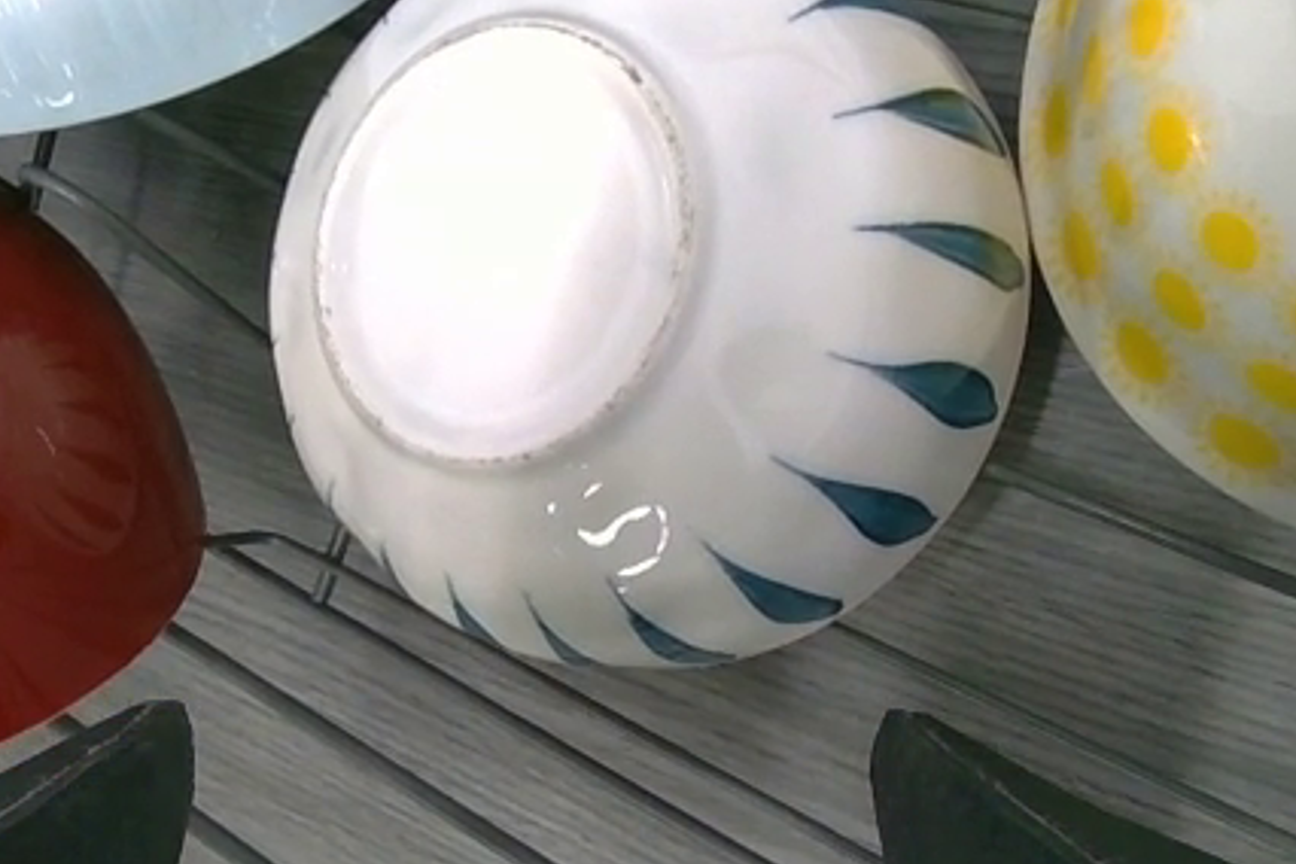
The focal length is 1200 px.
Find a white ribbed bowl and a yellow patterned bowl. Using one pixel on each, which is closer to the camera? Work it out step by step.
White ribbed bowl: at (652, 263), depth ≈ 13.7 cm
Yellow patterned bowl: at (1267, 92), depth ≈ 10.8 cm
Compare the depths: 10.8 < 13.7
Answer: yellow patterned bowl
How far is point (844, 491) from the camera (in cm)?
14.5
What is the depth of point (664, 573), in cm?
14.8
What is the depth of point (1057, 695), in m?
0.187
